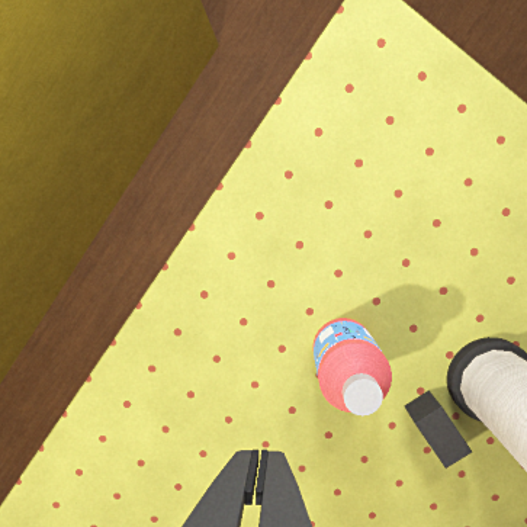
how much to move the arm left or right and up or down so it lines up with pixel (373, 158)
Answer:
0.088 meters to the right, 0.138 meters up.
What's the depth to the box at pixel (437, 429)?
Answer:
0.468 meters.
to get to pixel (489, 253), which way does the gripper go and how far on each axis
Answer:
0.211 meters to the right, 0.044 meters up, 0.348 meters forward.
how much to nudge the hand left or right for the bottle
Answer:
0.056 meters to the right.
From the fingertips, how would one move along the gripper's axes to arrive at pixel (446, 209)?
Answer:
0.163 meters to the right, 0.088 meters up, 0.346 meters forward.
